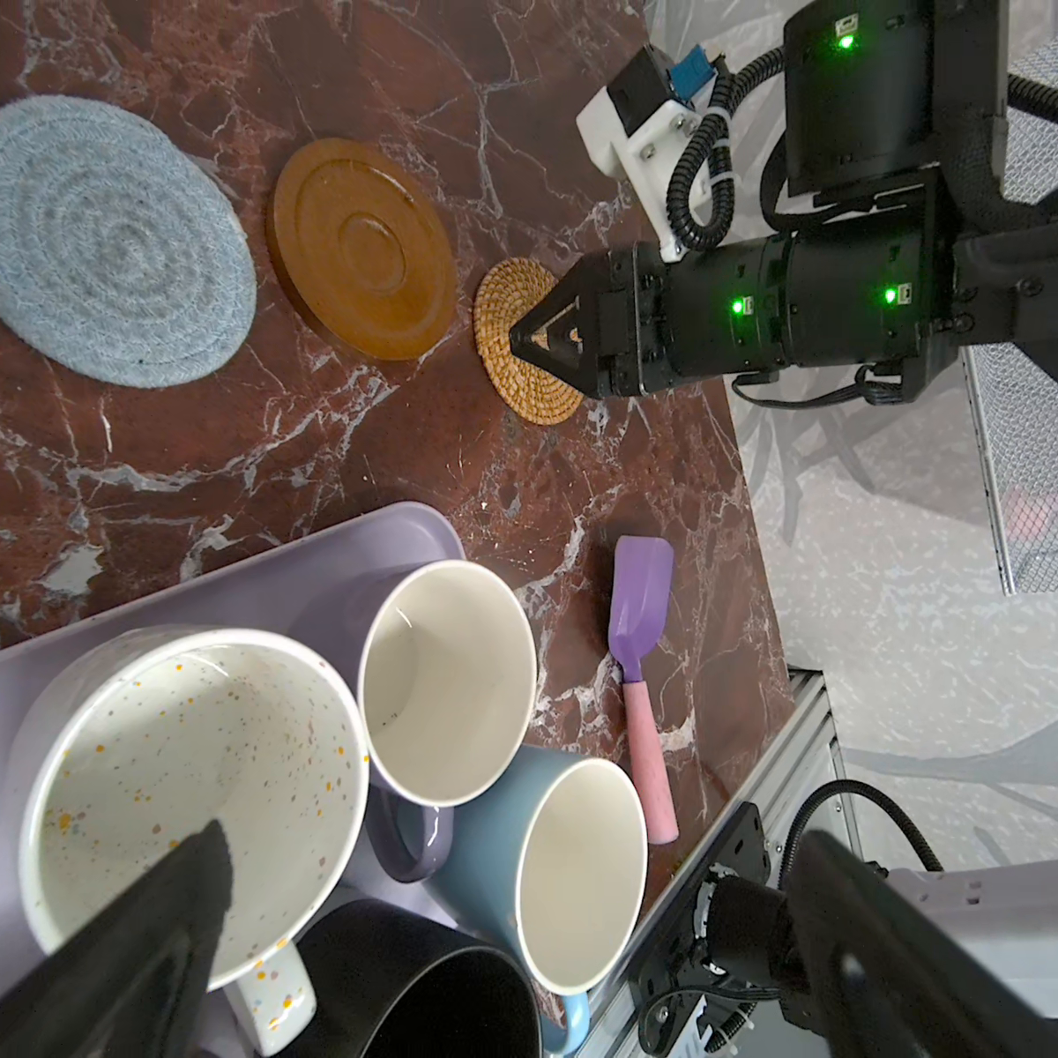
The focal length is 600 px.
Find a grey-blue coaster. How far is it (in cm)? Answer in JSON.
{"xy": [95, 233], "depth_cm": 23.5}
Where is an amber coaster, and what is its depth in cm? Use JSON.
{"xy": [361, 251], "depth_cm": 31.8}
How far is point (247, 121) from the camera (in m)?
0.29
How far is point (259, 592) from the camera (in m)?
0.27
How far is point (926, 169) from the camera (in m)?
0.21
